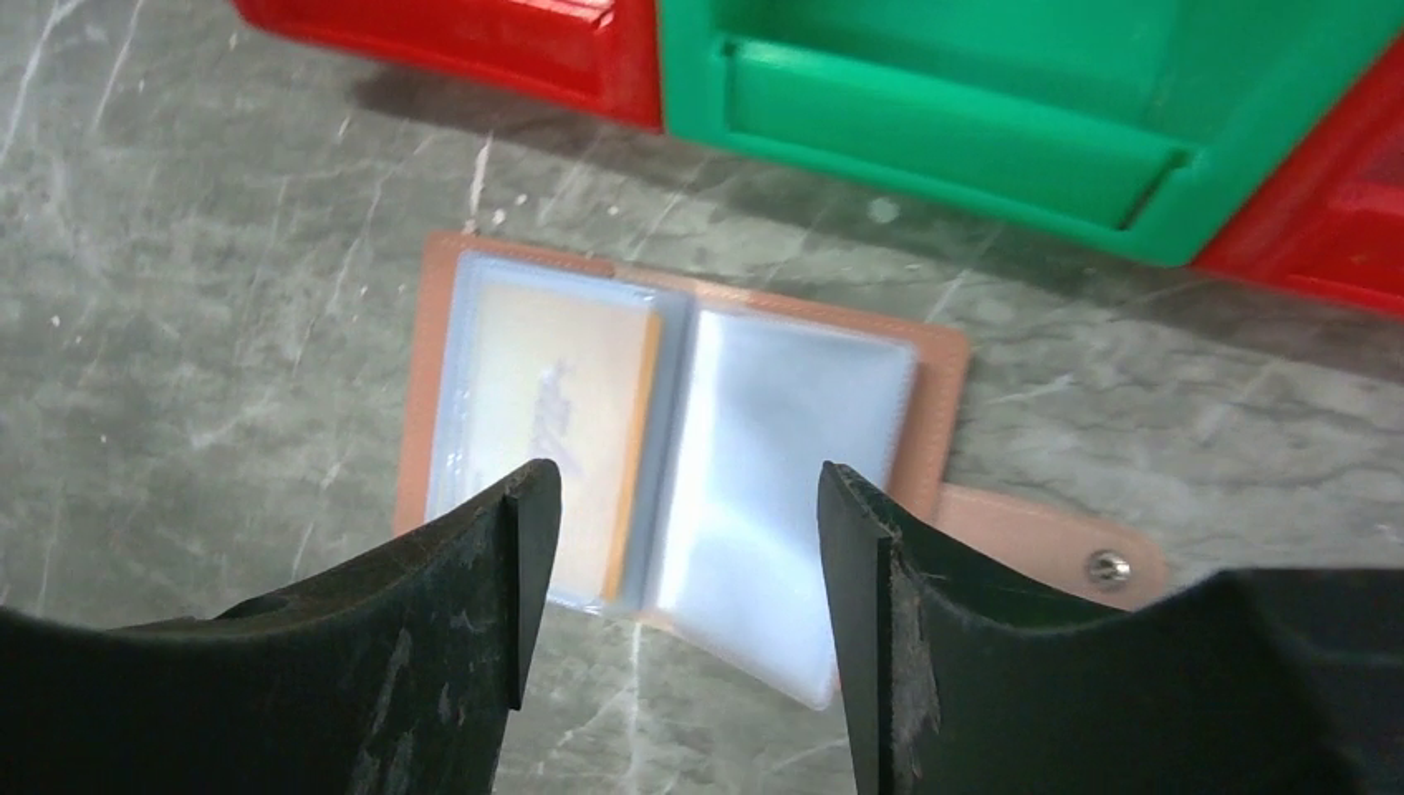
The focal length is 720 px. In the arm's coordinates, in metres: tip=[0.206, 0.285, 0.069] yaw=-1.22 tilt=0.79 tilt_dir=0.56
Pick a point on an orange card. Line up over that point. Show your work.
Orange card: pixel (553, 399)
Where the gripper would land: (731, 446)
Gap right in the picture ≈ -0.051 m
Gap up in the picture ≈ 0.011 m
Picture right, in the arm's axes = (cos(yaw), sin(yaw)) = (cos(-1.22), sin(-1.22)) = (0.344, -0.939)
Picture up, in the arm's axes = (-sin(yaw), cos(yaw)) = (0.939, 0.344)
Move = gap right × picture right + gap up × picture up = -0.051 × (0.344, -0.939) + 0.011 × (0.939, 0.344) = (-0.007, 0.052) m
New position = tip + move = (0.206, 0.285) + (-0.007, 0.052) = (0.199, 0.337) m
Distance to move = √((-0.007)² + 0.052²) = 0.052 m
Already lined up (within 0.02 m)? 0.052 ≥ 0.02, so no
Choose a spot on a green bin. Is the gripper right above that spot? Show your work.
Green bin: pixel (994, 100)
Where the gripper would land: (731, 446)
Gap right in the picture ≈ 0.060 m
Gap up in the picture ≈ 0.078 m
Picture right, in the arm's axes = (cos(yaw), sin(yaw)) = (cos(-1.22), sin(-1.22)) = (0.344, -0.939)
Picture up, in the arm's axes = (-sin(yaw), cos(yaw)) = (0.939, 0.344)
Move = gap right × picture right + gap up × picture up = 0.060 × (0.344, -0.939) + 0.078 × (0.939, 0.344) = (0.094, -0.030) m
New position = tip + move = (0.206, 0.285) + (0.094, -0.030) = (0.300, 0.255) m
Distance to move = √(0.094² + (-0.030)²) = 0.099 m
Lined up (within 0.02 m)? 0.099 ≥ 0.02, so no
